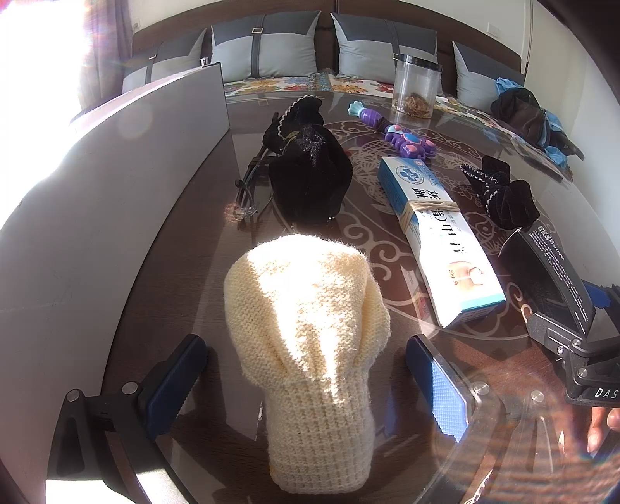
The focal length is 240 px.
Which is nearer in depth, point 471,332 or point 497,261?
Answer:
point 471,332
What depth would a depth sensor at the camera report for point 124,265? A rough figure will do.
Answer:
roughly 12 centimeters
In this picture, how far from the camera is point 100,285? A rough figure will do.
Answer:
roughly 10 centimeters
